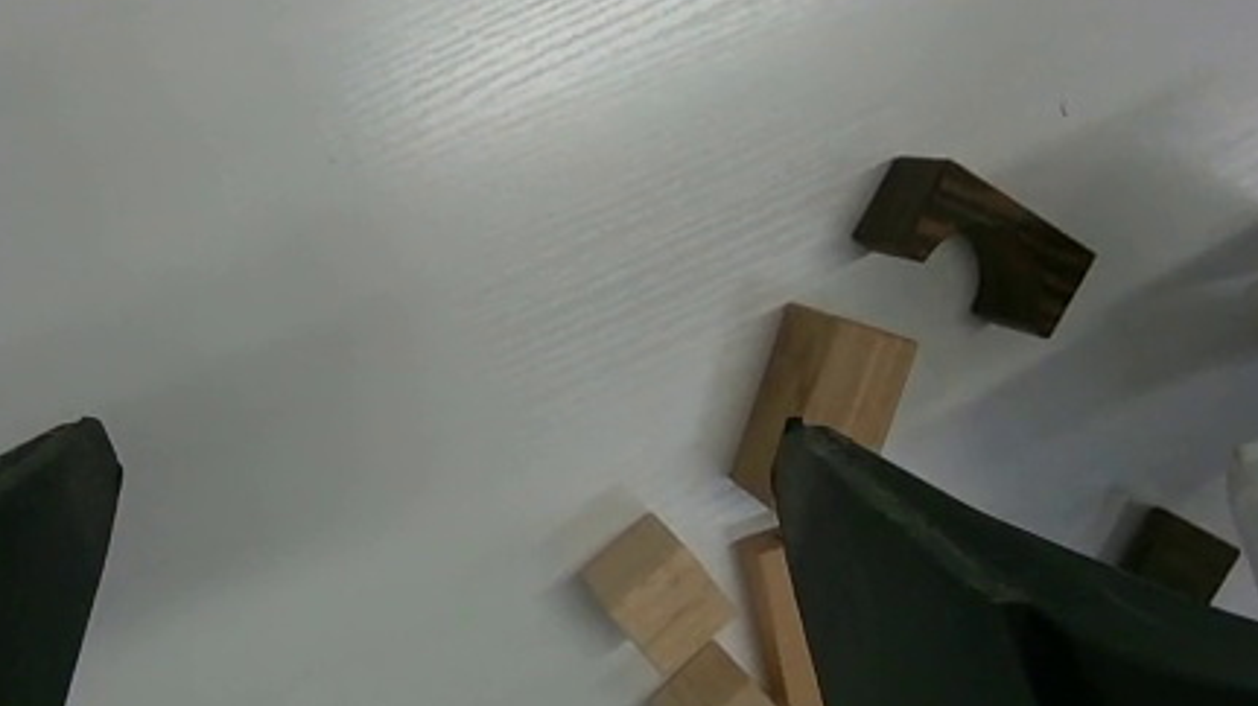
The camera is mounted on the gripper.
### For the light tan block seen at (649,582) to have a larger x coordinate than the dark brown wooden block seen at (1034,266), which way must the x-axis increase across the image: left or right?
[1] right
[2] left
[2]

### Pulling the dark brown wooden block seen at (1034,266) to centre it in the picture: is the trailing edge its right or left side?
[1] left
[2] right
[2]

